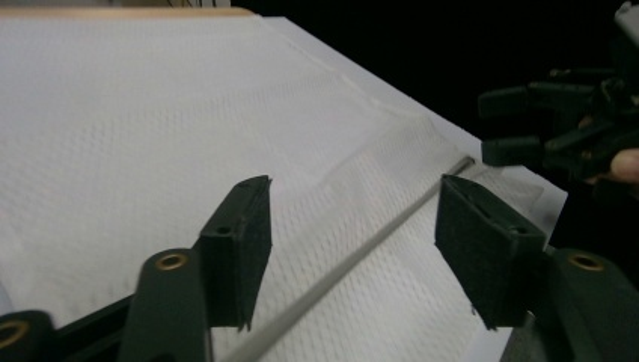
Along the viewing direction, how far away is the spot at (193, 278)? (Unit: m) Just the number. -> 0.063
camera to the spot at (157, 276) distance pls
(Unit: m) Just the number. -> 0.063
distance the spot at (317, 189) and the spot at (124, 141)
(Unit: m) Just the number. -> 0.154
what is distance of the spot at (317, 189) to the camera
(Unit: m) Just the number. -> 0.270
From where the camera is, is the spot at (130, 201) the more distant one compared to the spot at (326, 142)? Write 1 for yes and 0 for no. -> 0
